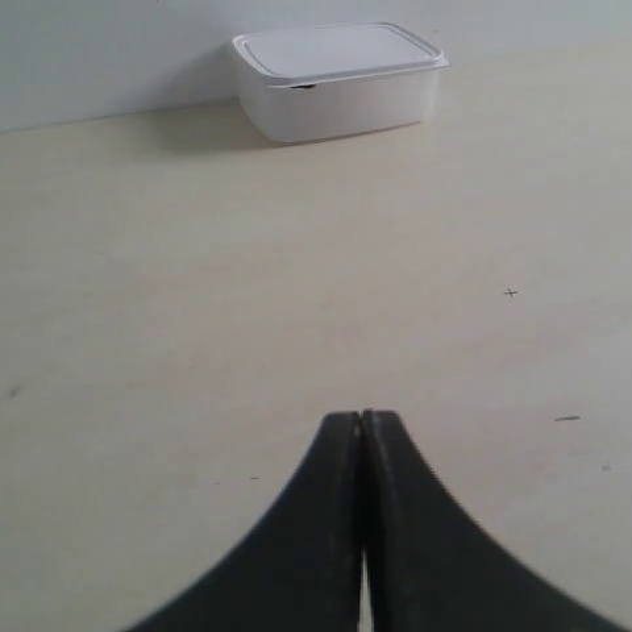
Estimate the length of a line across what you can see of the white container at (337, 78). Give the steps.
Real size: about 19.5 cm
Edge pixels: (237, 91), (440, 72)
Apparent size = sqrt((440 - 237)^2 + (91 - 72)^2) = 204 px
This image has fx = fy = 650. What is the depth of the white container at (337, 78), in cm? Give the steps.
Depth = focal length * real size / apparent size = 650 * 19.5 / 204 = 62.1 cm
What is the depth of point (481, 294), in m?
0.427
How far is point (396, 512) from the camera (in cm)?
8.2
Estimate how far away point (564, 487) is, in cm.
31.1
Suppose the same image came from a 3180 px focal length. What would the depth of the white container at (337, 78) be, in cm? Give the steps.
Depth = focal length * real size / apparent size = 3180 * 19.5 / 204 = 304.0 cm
